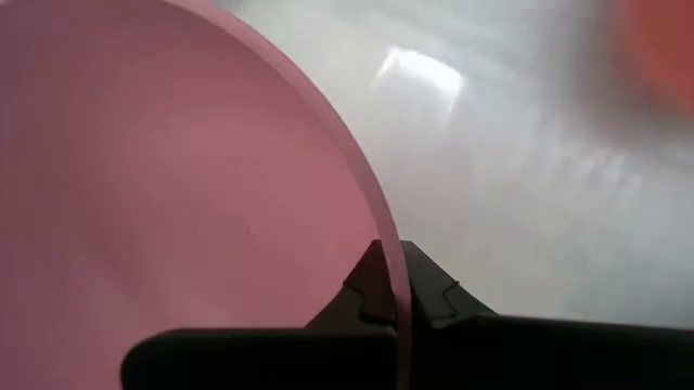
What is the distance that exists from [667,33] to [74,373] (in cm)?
36.1

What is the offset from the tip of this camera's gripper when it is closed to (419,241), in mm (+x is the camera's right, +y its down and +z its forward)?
(43, 16, 163)

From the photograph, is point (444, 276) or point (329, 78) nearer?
point (444, 276)

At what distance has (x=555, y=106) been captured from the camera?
0.24 metres

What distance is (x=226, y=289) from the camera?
0.14 meters

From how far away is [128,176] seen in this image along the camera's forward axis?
0.13 m

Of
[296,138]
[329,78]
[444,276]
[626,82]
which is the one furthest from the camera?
[329,78]

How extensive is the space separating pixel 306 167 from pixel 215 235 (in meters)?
0.05

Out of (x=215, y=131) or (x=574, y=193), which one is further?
(x=574, y=193)

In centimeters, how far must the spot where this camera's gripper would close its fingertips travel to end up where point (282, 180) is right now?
4.3

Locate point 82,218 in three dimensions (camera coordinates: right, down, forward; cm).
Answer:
(-10.5, 0.9, 13.7)

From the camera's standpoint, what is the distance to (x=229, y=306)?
0.14 metres

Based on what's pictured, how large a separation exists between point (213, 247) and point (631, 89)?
267 mm

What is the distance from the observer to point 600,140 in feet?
0.76

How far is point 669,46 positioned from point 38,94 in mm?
327

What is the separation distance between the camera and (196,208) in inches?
5.24

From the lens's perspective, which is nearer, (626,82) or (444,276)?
(444,276)

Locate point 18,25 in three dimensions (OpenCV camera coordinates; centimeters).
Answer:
(-10.5, -5.4, 11.0)

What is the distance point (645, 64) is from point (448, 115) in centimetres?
12.4

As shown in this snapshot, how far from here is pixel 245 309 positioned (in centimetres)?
13.8

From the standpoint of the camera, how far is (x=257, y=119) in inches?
4.51

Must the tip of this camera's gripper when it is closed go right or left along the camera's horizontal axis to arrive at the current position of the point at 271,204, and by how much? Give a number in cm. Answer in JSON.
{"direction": "left", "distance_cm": 3.9}

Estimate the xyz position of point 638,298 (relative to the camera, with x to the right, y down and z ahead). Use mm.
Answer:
(192, 68, 232)

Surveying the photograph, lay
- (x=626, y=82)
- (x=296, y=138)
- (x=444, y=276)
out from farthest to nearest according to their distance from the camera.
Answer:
(x=626, y=82), (x=296, y=138), (x=444, y=276)

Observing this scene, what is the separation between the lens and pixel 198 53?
108 mm

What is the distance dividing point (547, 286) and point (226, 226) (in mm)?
226

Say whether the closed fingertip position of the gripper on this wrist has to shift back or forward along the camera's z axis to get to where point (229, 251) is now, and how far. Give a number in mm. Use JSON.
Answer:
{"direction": "forward", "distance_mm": 26}
